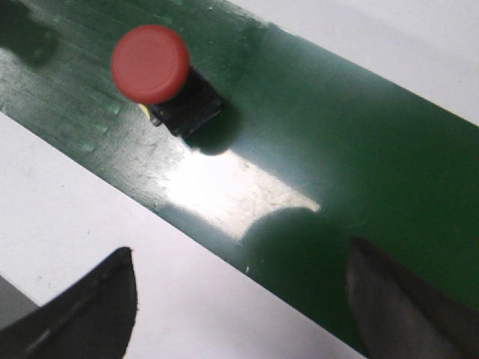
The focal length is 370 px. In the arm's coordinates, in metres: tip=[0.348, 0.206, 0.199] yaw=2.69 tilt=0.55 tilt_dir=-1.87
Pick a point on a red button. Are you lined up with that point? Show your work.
Red button: at (150, 59)
Going straight down, the gripper lands at: (263, 256)
Offset right in the picture ~ -0.045 m
Offset up in the picture ~ 0.093 m
Picture right, in the arm's axes = (cos(yaw), sin(yaw)) = (cos(2.69), sin(2.69)) = (-0.900, 0.436)
Picture up, in the arm's axes = (-sin(yaw), cos(yaw)) = (-0.436, -0.900)
Move = offset right * picture right + offset up * picture up = -0.045 * (-0.900, 0.436) + 0.093 * (-0.436, -0.900) = (0.000, -0.103) m
Target = tip + move = (0.348, 0.206) + (0.000, -0.103) = (0.348, 0.103) m
Length of the move = sqrt(0.000**2 + (-0.103)**2) = 0.103 m
Lined up (within 0.02 m)? 0.103 >= 0.02, so no
